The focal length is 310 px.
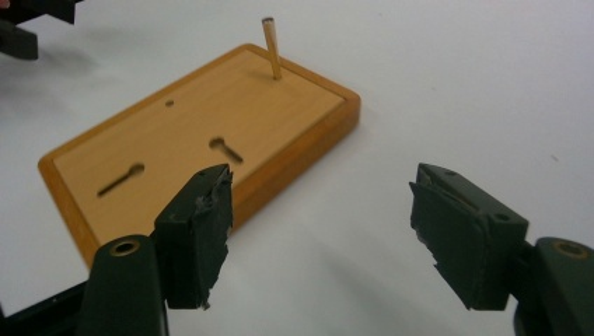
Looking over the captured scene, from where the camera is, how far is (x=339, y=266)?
14.8 centimetres

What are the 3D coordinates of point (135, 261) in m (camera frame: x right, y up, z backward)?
(-0.033, -0.019, -0.061)

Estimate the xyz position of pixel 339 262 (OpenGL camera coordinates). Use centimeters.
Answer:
(2.1, -4.7, -14.9)

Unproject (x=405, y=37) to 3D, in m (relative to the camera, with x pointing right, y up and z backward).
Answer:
(0.098, 0.118, -0.273)

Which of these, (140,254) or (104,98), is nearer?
(140,254)

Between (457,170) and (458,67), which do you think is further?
(458,67)

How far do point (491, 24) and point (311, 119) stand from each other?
212 millimetres

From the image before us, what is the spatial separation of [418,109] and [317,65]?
95 mm

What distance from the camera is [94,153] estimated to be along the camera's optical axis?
0.602 ft

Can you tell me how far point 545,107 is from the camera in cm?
20.1

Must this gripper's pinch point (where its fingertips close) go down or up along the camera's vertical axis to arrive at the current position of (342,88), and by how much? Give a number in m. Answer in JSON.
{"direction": "up", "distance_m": 0.058}

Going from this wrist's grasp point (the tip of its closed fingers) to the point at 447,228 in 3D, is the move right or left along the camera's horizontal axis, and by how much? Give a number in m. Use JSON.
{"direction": "right", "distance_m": 0.032}

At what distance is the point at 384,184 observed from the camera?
0.175 m

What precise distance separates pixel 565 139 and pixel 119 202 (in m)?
0.259

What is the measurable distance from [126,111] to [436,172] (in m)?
0.200

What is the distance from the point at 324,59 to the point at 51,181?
213mm

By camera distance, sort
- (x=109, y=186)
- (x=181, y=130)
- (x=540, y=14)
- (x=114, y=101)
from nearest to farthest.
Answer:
1. (x=109, y=186)
2. (x=181, y=130)
3. (x=114, y=101)
4. (x=540, y=14)

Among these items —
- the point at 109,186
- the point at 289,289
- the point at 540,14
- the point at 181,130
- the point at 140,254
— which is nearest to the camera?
the point at 140,254

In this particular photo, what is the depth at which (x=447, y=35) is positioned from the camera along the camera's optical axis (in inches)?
10.49

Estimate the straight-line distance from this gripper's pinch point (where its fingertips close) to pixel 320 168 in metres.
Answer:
0.075

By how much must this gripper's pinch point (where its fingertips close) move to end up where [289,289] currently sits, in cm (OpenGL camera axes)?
(-1.2, -5.1, -3.2)

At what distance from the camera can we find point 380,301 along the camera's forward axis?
0.136 meters

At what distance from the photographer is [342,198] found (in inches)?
6.78

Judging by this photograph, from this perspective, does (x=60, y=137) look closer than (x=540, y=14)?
Yes

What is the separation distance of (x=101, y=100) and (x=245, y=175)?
177 millimetres

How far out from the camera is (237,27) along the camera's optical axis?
316mm

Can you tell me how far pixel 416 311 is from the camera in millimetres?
132
